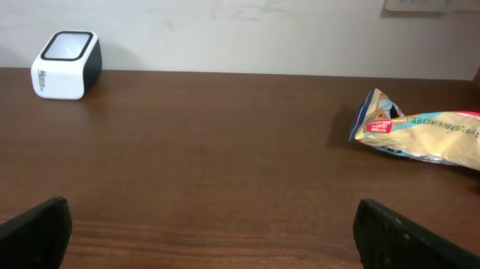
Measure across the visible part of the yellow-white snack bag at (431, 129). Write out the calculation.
Real size ≈ 6.3 cm
Edges: (424, 160), (435, 112)
Apparent size = sqrt((435 - 424)^2 + (160 - 112)^2) = 49 px
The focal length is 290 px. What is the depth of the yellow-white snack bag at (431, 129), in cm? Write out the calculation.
Distance = focal length * real size / apparent size = 290 * 6.3 / 49 = 37.3 cm
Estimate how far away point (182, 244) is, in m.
0.274
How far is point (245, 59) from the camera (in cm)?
62.3
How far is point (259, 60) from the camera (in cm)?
62.5
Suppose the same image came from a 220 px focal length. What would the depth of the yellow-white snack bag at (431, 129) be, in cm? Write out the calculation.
Distance = focal length * real size / apparent size = 220 * 6.3 / 49 = 28.3 cm
